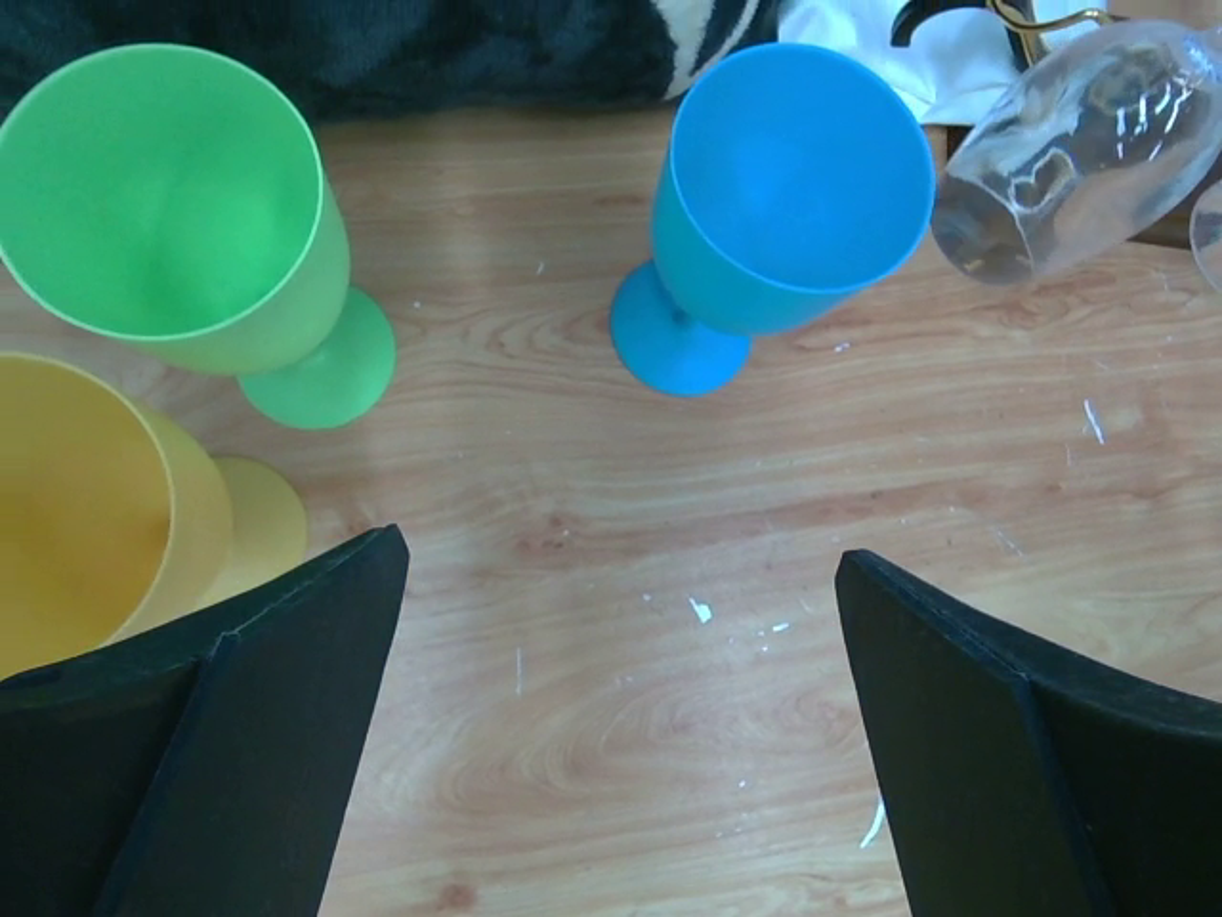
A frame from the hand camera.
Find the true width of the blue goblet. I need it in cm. Approx. 7.8cm
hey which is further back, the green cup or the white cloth The white cloth
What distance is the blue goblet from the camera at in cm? Approx. 27.7cm
